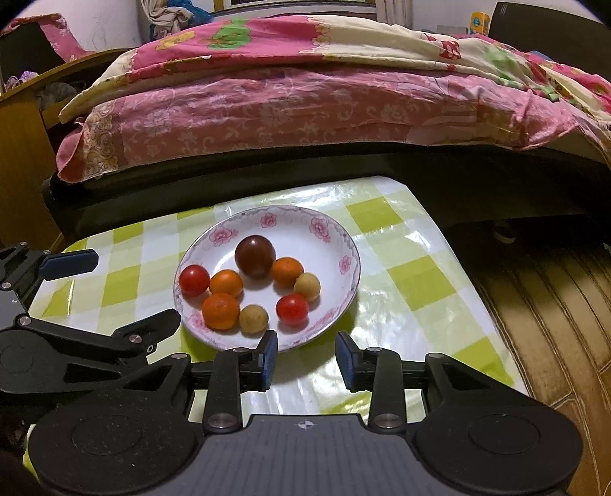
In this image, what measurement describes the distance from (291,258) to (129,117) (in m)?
0.317

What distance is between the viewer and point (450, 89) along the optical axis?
1.054ft

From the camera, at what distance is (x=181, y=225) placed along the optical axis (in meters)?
0.359

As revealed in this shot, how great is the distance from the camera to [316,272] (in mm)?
288

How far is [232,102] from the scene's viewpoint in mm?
314

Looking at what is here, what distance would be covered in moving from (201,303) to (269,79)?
0.298 m

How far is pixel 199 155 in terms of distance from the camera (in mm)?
347

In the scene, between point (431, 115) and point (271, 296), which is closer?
point (271, 296)

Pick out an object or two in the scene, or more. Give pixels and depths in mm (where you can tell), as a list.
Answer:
- dark plum [254, 255]: 273 mm
- wooden floor [553, 305]
- pink floral quilt [305, 99]: 320 mm

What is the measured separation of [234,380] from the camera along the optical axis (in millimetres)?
78

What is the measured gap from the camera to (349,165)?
38.2 cm

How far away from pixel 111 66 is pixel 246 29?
285mm

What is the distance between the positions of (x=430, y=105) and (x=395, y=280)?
264 millimetres

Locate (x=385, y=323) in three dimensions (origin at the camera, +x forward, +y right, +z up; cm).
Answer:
(25.2, 7.2, -5.0)

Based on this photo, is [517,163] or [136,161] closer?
[136,161]

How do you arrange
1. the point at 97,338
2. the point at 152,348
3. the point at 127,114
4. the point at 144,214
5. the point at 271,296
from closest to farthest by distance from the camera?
the point at 97,338
the point at 152,348
the point at 271,296
the point at 127,114
the point at 144,214

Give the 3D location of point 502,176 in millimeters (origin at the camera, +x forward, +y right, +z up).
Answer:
(413, 363, 172)

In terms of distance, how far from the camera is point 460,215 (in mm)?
467
